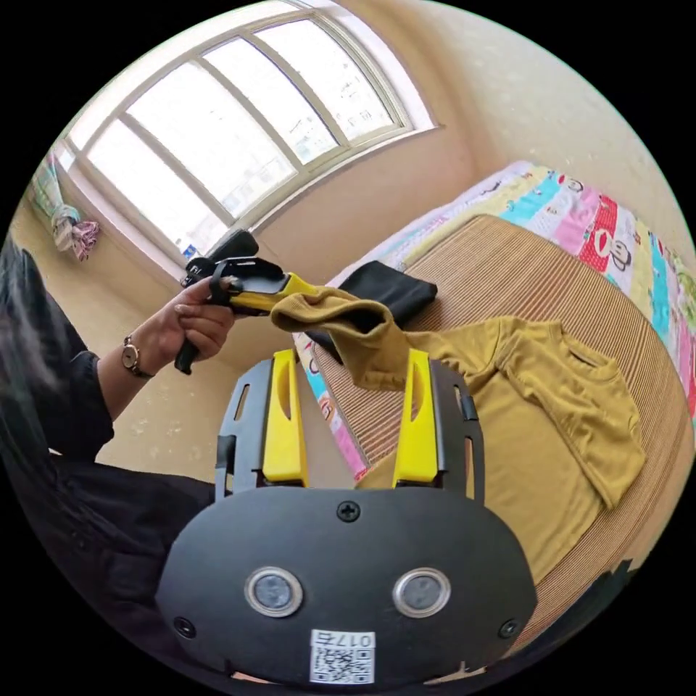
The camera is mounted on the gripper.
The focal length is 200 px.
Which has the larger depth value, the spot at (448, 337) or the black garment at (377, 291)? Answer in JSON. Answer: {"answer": "black garment at (377, 291)"}
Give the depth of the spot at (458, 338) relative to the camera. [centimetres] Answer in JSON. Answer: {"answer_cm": 38.8}
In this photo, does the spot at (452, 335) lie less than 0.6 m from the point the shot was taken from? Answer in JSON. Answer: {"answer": true}
